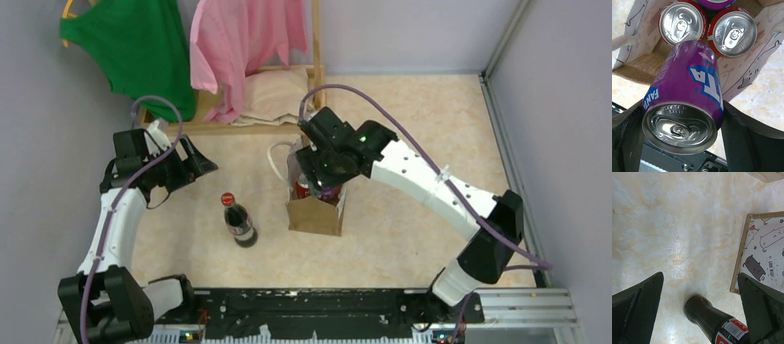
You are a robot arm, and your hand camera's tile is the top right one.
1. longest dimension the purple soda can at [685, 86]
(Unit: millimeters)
107 millimetres.
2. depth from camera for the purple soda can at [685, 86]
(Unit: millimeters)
103 millimetres.
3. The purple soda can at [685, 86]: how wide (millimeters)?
58 millimetres.
